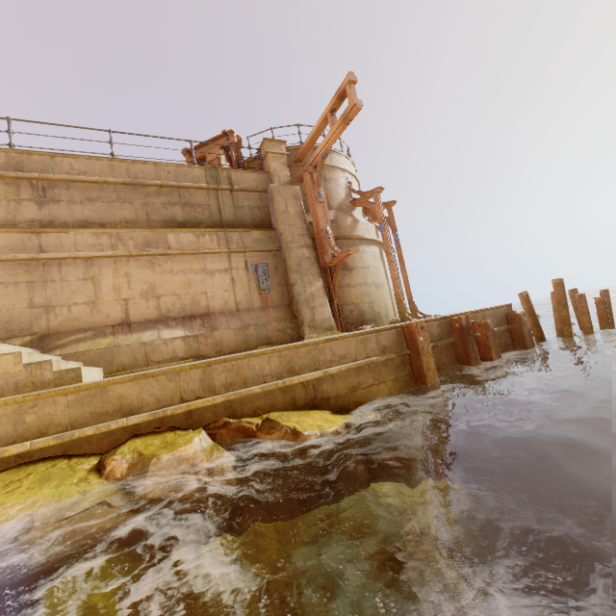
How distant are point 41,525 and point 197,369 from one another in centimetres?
270

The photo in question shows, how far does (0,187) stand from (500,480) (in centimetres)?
1167

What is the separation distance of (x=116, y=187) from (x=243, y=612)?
31.1 feet

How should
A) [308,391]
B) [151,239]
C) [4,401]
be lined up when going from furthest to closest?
[151,239]
[308,391]
[4,401]

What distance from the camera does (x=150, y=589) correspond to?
2.68 m

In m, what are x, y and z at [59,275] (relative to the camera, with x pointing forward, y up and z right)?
(7.28, 0.76, -5.88)

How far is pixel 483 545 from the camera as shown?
271cm

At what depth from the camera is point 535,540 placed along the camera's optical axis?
285cm

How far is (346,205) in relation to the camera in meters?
11.6

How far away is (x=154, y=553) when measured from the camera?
13.4ft

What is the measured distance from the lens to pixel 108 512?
4074 mm

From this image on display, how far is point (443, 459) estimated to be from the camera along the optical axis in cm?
536

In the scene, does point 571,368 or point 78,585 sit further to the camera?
point 571,368

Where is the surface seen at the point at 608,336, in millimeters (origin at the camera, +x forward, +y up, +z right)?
(9391, -866, 9171)

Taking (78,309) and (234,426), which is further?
(78,309)

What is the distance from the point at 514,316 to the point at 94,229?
12055 millimetres

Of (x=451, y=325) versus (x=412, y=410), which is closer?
(x=412, y=410)

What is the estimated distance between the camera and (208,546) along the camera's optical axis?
4.15 meters

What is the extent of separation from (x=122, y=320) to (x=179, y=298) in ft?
4.71

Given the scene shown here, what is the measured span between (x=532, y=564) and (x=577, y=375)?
347 inches

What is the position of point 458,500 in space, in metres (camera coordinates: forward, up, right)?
(3.53, -2.21, 1.73)

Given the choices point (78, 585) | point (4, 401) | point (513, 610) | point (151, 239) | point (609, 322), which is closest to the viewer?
point (513, 610)

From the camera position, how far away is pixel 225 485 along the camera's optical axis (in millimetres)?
4805
